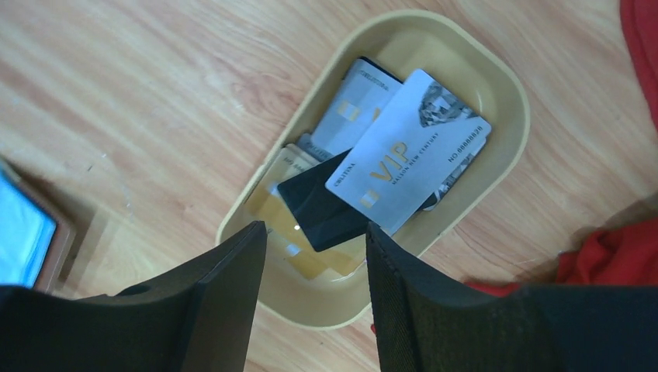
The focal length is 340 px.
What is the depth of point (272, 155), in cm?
18.1
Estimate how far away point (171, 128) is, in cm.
22.3
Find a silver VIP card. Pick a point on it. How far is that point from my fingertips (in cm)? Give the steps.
Where the fingertips would meet: pixel (312, 228), depth: about 14.9 cm
Silver VIP card: pixel (428, 132), depth: about 18.6 cm
Ahead = object depth - fingertip depth = 18.6 - 14.9 = 3.7 cm
Right of the fingertips: about 6.3 cm
Down from the fingertips: about -4.8 cm
Total distance = sqrt(ahead^2 + right^2 + down^2) = sqrt(3.7^2 + 6.3^2 + (-4.8)^2) = 8.7 cm
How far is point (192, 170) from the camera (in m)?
0.232
